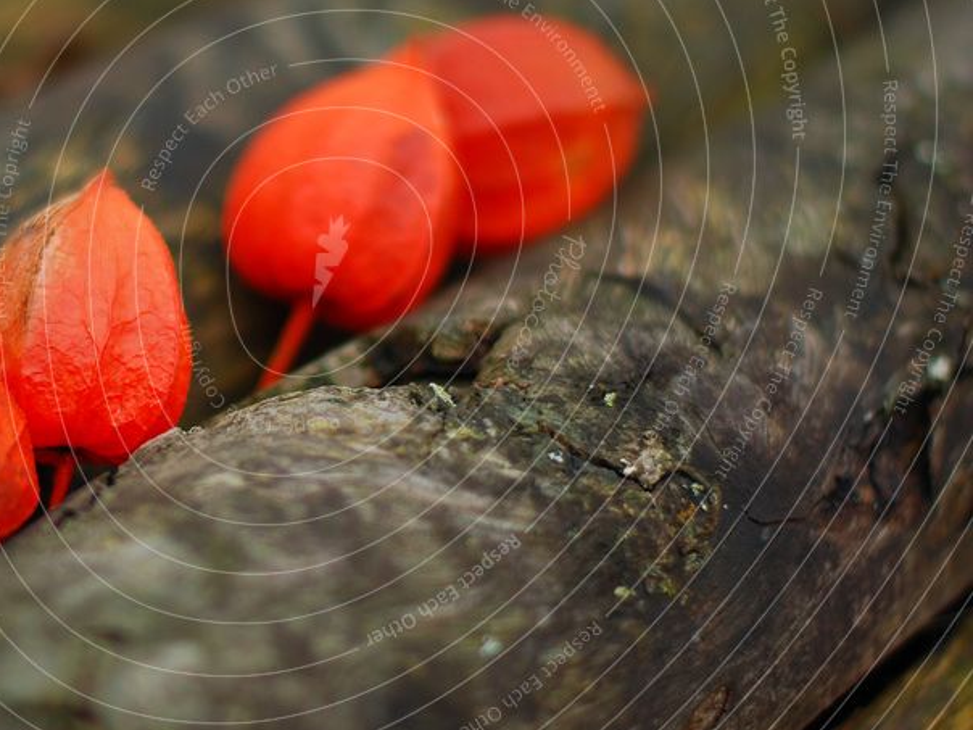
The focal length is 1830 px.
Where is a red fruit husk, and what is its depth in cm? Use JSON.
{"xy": [348, 200], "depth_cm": 32.8}
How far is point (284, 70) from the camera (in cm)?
37.9
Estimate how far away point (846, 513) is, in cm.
30.5
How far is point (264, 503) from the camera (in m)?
0.281
